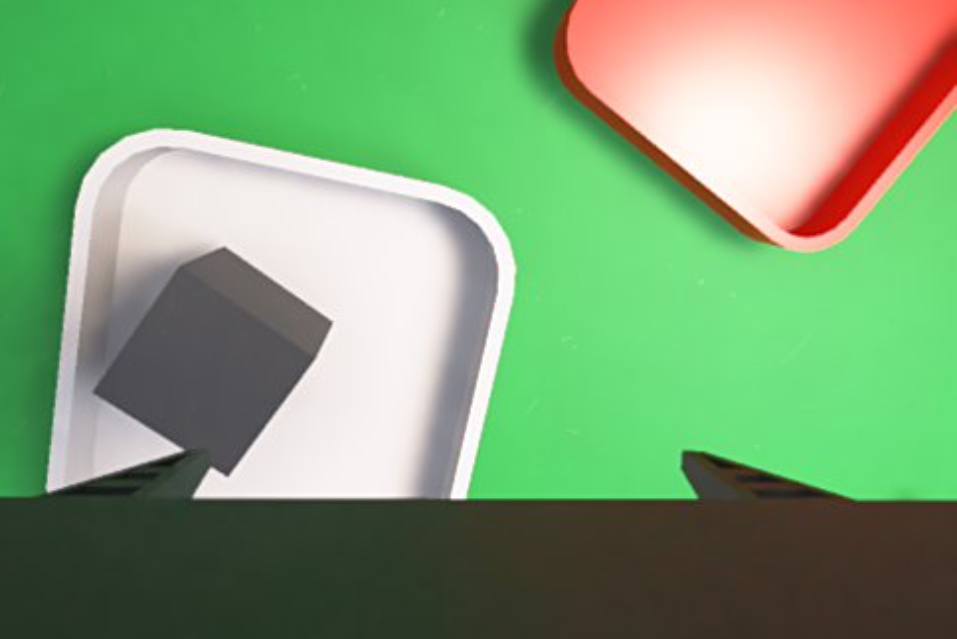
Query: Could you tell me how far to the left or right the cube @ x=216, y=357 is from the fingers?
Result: Should be 85 millimeters left.
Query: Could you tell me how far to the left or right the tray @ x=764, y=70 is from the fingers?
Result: Should be 141 millimeters right.
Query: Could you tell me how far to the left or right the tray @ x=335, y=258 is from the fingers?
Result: Should be 51 millimeters left.
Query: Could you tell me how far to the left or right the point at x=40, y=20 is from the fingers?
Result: Should be 169 millimeters left.
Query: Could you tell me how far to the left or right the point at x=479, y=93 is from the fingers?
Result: Should be 14 millimeters right.
